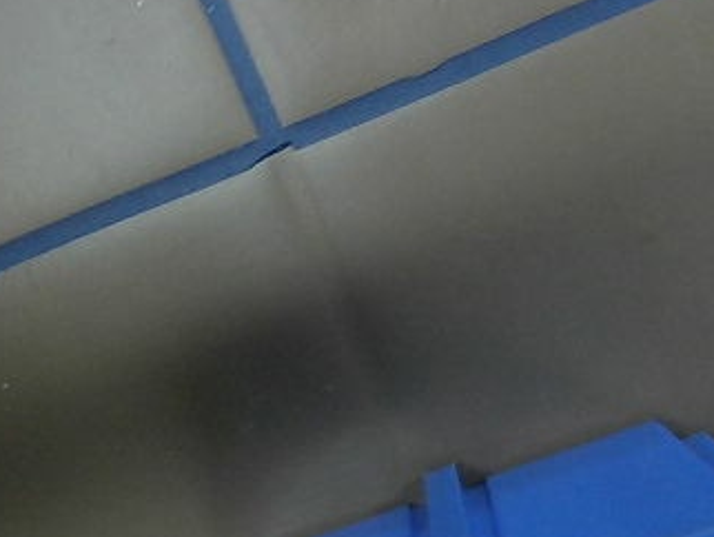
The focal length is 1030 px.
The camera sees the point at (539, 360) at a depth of 16 inches.
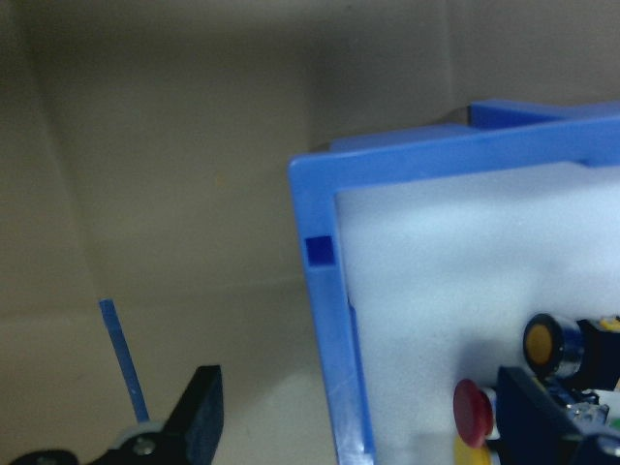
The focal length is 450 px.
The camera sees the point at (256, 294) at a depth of 12 inches.
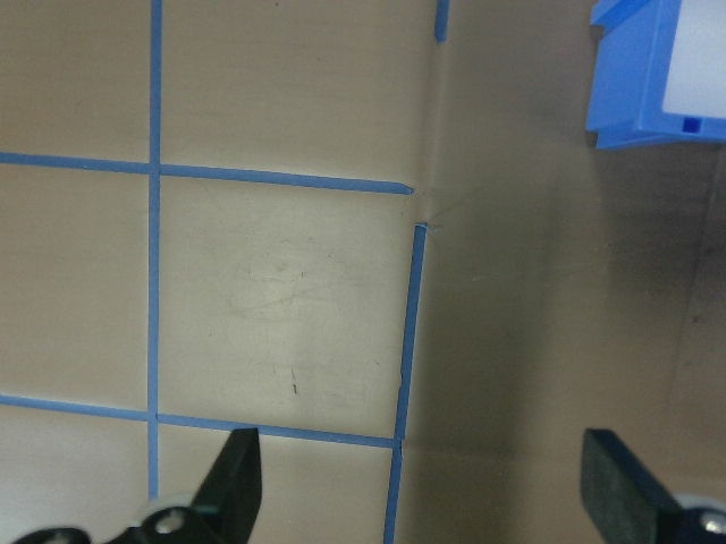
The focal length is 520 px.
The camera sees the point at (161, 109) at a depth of 18 inches.
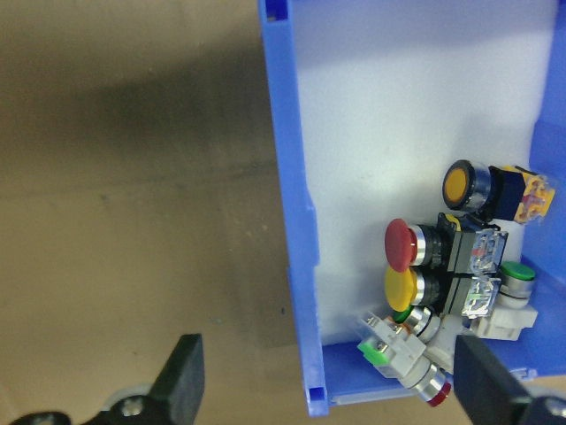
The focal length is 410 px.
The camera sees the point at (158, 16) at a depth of 11 inches.
